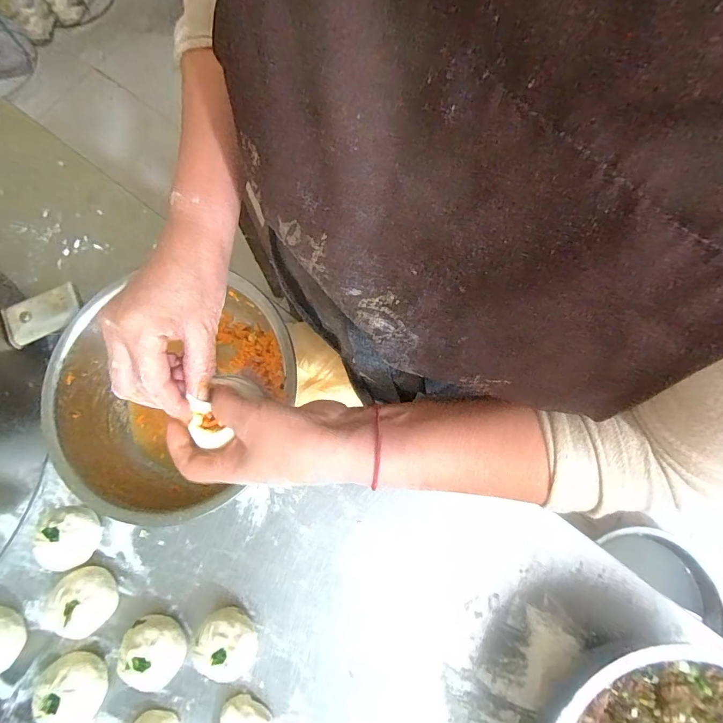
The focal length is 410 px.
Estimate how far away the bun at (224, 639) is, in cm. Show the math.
Edge pixels: (224, 607), (224, 683)
Actual span ≈ 7.4 cm
Apparent span = 683 - 607 = 76 px
Depth = focal length × actual span / apparent span = 410 × 7.4 / 76 = 39.9 cm
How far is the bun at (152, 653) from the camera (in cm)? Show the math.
Edge pixels: (153, 613), (153, 692)
Actual span ≈ 7.7 cm
Apparent span = 692 - 613 = 79 px
Depth = focal length × actual span / apparent span = 410 × 7.7 / 79 = 40.0 cm
